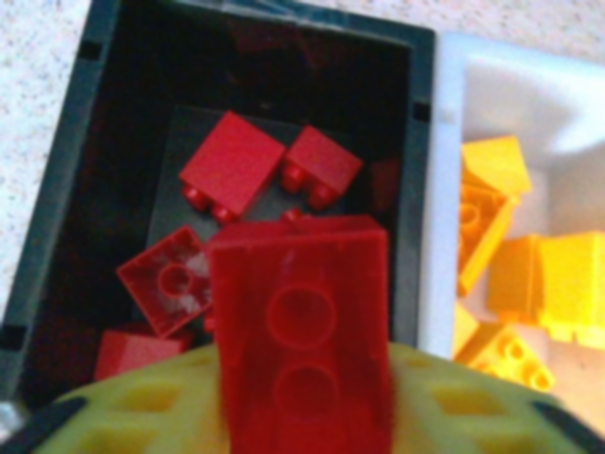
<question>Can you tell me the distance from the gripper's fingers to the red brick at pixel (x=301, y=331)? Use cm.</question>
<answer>The red brick at pixel (x=301, y=331) is located 3.2 cm from the end effector's fingertips.</answer>
